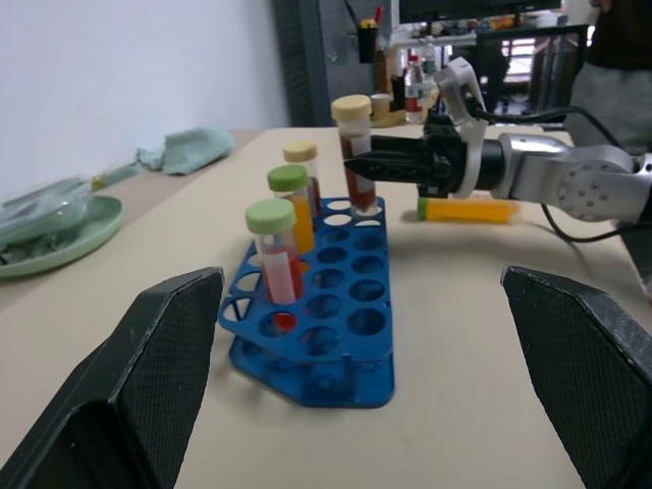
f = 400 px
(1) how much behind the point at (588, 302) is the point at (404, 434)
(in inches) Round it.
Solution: about 7 inches
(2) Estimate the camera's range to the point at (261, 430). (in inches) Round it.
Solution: about 10 inches
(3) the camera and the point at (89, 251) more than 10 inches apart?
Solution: yes
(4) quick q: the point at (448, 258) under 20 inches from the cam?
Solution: yes
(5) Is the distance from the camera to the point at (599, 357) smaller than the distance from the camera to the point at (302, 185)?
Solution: yes
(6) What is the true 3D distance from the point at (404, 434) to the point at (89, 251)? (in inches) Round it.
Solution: about 17 inches
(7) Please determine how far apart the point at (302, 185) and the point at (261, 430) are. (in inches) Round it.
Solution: about 7 inches
